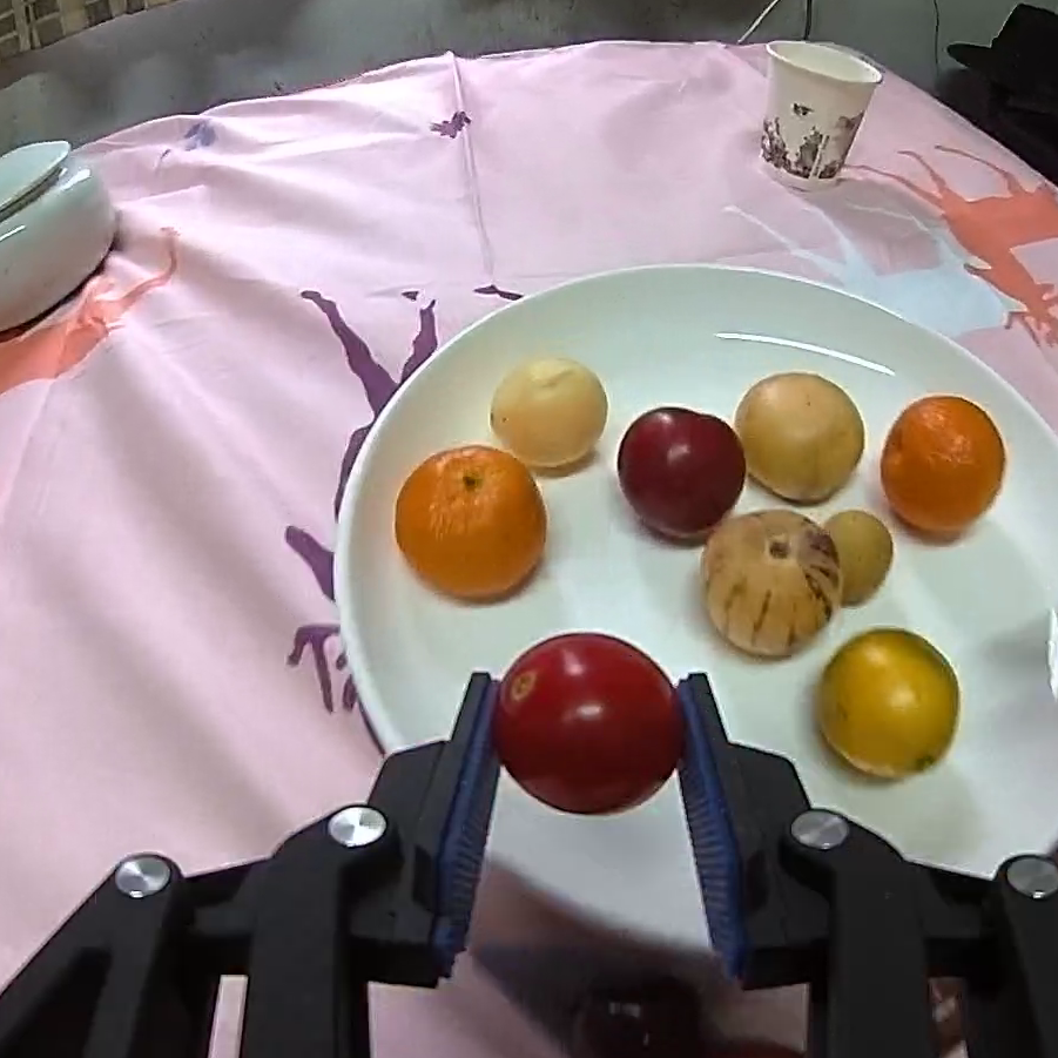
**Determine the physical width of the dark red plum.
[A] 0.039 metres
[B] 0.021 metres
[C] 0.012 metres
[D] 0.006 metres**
A

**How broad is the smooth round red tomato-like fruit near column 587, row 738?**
0.029 metres

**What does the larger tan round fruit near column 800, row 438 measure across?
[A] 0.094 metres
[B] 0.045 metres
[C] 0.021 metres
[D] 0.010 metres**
B

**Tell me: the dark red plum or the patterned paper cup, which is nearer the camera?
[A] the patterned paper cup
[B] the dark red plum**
B

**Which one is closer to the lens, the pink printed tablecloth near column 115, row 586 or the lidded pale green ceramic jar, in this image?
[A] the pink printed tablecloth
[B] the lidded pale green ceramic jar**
A

